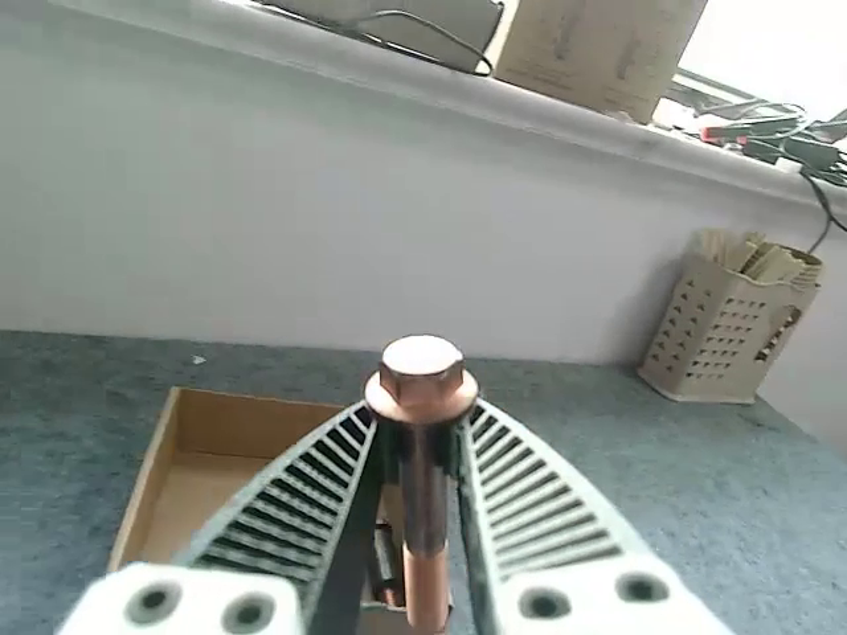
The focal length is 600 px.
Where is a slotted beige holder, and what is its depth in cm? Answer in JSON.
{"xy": [725, 324], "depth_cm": 60.8}
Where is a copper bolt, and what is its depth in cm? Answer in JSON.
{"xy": [422, 451], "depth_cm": 11.8}
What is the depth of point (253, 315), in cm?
51.8
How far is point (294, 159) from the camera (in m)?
0.463
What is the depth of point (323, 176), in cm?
47.8
